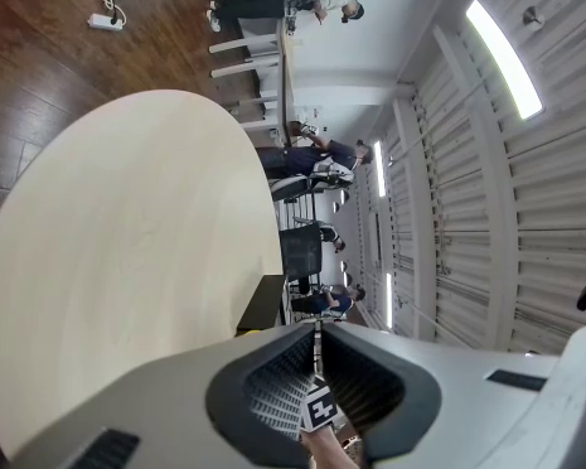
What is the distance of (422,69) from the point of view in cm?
193.6

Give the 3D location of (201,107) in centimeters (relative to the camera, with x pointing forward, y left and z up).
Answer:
(27.3, 16.1, 21.2)

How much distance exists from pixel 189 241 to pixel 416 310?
3.41 m

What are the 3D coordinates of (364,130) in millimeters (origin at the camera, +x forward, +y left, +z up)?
(3765, -1590, 2363)

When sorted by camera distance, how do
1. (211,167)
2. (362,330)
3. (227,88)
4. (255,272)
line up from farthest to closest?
(227,88)
(255,272)
(211,167)
(362,330)

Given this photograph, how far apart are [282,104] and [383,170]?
9.095 ft

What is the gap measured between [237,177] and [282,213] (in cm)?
311.7

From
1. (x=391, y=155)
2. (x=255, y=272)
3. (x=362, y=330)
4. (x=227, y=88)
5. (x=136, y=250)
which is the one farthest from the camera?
(x=391, y=155)

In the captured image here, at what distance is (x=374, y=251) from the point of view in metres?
3.68

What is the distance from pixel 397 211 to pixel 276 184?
2.69m

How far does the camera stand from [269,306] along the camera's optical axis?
45.5 cm

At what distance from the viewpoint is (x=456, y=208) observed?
6.638ft

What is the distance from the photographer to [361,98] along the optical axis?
2.75 m

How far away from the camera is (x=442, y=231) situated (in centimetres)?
237.2

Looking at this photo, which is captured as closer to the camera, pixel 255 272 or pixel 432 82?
pixel 255 272

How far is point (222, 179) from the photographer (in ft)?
1.22

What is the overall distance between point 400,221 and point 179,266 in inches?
149.48

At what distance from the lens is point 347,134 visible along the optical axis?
398.3 centimetres

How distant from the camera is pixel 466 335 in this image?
5.935ft

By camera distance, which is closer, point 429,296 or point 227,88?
point 227,88

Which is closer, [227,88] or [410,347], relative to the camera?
[410,347]

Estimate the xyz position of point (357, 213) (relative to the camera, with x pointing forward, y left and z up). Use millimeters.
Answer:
(3737, -1316, 427)

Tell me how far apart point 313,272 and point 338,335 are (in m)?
1.55
